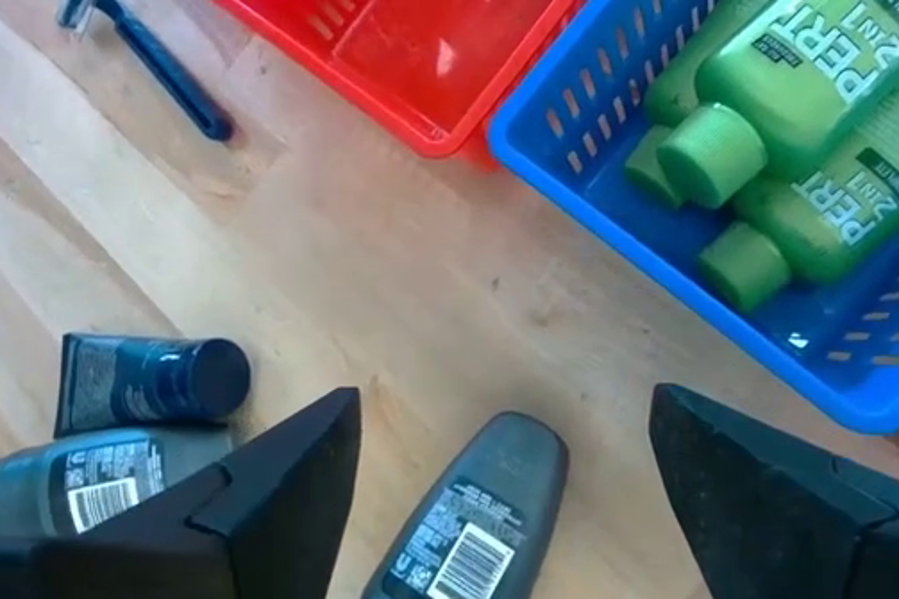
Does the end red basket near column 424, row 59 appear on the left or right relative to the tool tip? Left
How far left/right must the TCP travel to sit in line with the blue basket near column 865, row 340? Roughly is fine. Right 92 millimetres
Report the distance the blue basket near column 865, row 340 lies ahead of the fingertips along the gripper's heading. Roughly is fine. 41 millimetres
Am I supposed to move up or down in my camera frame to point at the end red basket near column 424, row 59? Up
